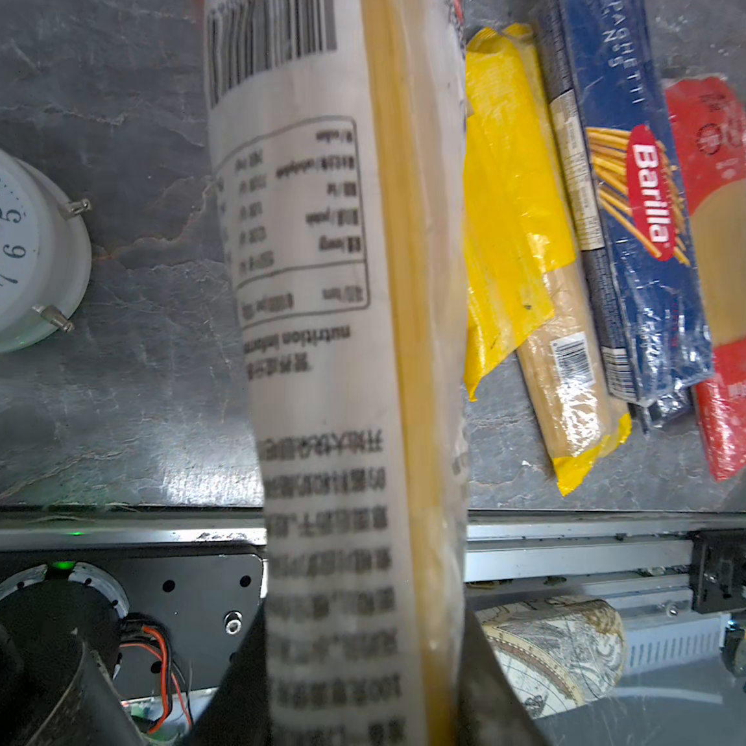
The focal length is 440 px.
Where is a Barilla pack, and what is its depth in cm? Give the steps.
Position in the image: (589, 20)
Endpoints: (570, 197), (680, 175)
Span in the image = sqrt((680 - 570)^2 + (197 - 175)^2) = 112 px
True span: about 7.4 cm
Depth = focal length * true span / span in the image = 440 * 7.4 / 112 = 29.1 cm
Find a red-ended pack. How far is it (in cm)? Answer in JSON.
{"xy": [715, 144], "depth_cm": 32.3}
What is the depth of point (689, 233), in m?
0.30
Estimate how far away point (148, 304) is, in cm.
23.4
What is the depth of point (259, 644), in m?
0.06
